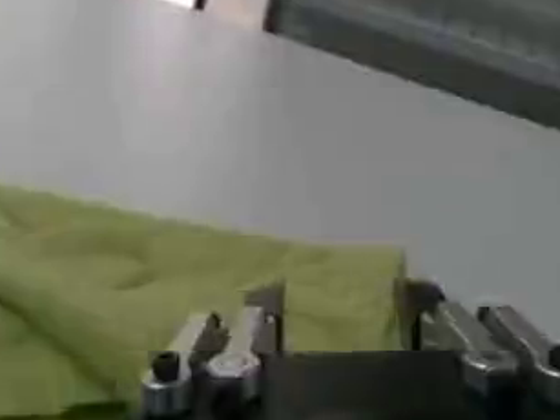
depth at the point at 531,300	13.4 inches
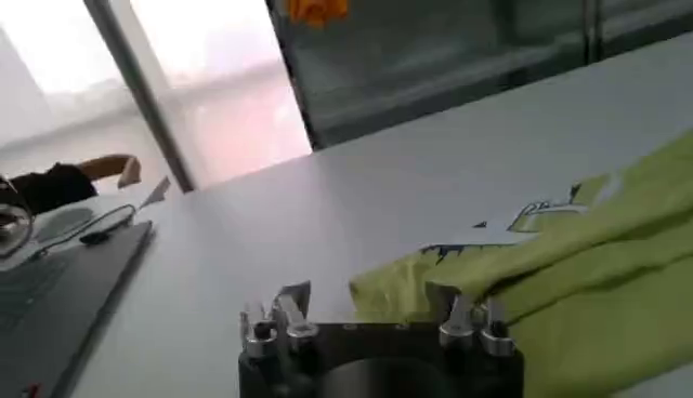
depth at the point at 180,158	69.5 inches
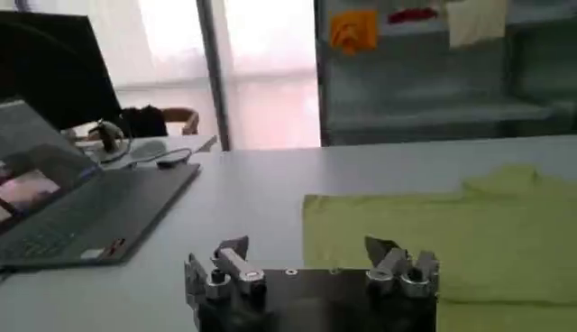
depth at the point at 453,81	59.5 inches
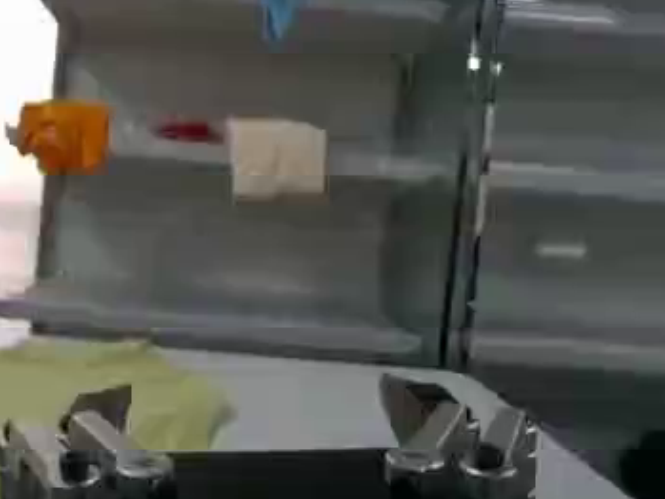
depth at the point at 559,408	67.2 inches
